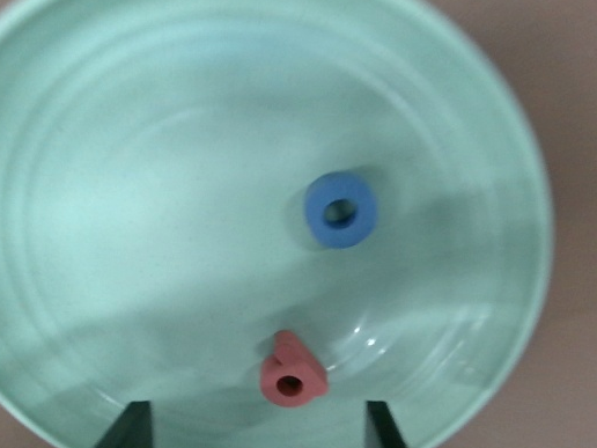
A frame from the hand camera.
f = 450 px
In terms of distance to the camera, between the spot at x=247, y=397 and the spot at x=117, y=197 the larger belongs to the spot at x=247, y=397.
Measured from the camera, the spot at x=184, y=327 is seven inches away.
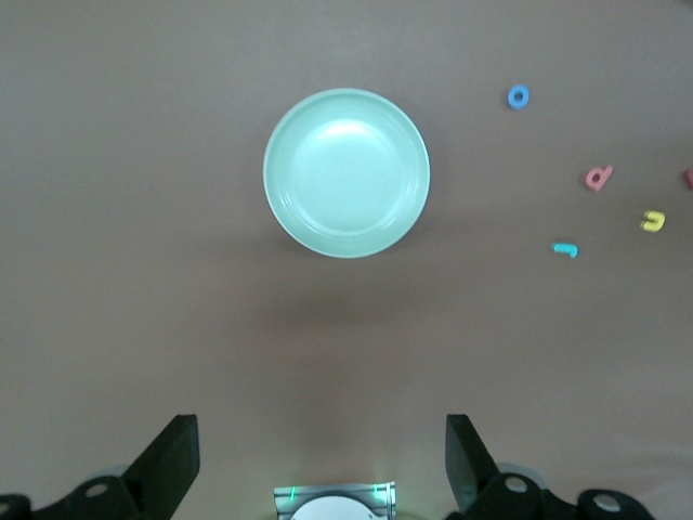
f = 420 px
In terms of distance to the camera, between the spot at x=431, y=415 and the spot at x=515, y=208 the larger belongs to the spot at x=431, y=415.
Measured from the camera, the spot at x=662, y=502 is twenty-seven inches away.
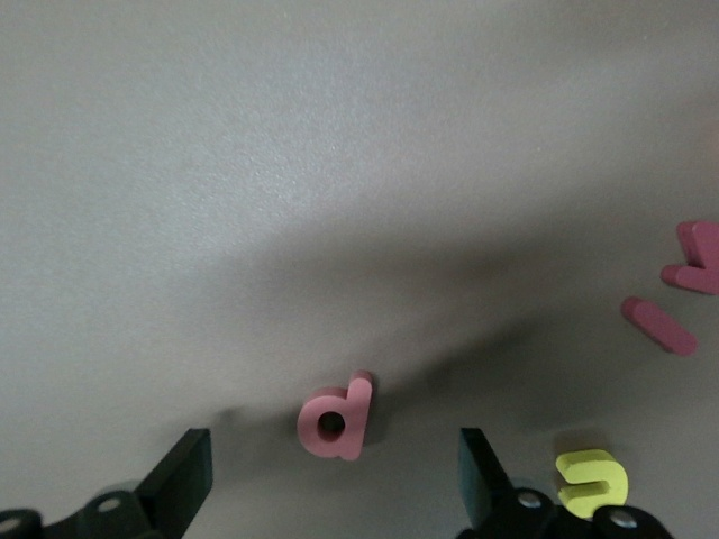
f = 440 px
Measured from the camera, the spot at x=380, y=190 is six inches away.
